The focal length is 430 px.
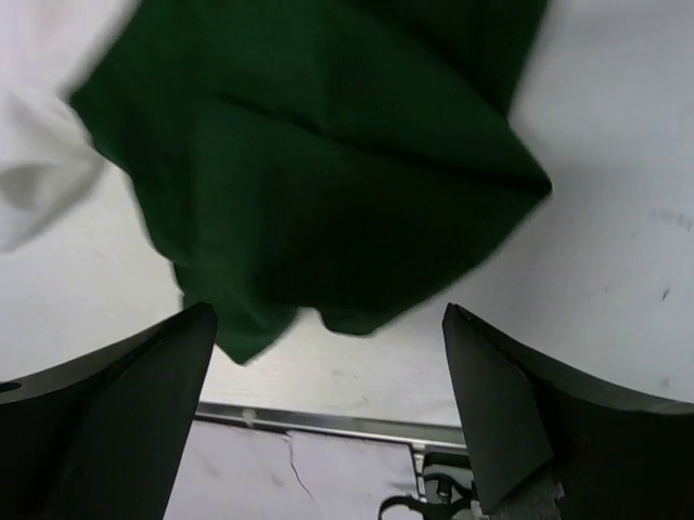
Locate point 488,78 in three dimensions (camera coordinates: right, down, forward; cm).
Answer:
(4.7, -6.3, 14.0)

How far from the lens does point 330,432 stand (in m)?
0.29

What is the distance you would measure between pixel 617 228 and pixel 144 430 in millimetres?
173

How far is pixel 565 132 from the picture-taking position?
5.80 inches

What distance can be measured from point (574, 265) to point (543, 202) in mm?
34

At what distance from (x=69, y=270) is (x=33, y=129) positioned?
0.321 feet

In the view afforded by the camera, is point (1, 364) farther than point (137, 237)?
Yes

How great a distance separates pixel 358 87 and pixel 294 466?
11.49 inches

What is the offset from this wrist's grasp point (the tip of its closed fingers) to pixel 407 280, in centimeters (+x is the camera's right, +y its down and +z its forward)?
(3.1, -1.1, 2.4)

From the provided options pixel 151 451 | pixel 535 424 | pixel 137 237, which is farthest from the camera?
pixel 137 237

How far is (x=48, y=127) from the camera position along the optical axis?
19.2 cm

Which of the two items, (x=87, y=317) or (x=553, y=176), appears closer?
(x=553, y=176)

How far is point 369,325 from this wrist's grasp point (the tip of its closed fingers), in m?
0.04

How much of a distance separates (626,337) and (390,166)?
135 millimetres

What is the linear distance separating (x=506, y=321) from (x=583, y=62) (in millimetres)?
114

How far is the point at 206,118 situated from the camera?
0.17 metres

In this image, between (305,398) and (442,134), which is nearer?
(442,134)

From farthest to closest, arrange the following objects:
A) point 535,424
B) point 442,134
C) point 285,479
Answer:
point 285,479, point 442,134, point 535,424

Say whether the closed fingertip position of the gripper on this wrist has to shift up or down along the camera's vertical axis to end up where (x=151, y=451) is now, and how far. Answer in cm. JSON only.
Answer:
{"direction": "down", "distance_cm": 2.8}

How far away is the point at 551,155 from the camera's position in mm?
153

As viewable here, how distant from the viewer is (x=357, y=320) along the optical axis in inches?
7.28

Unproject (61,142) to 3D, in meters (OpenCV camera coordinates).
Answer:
(-0.133, -0.058, 0.195)

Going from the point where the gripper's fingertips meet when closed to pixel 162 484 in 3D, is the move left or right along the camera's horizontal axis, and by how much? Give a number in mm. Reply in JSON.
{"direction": "left", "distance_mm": 41}

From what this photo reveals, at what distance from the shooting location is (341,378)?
0.26 meters

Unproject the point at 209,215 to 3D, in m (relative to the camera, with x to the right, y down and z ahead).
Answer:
(-0.058, -0.022, 0.178)

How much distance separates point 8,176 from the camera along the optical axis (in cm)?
22.2

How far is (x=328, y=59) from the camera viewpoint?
0.468 ft
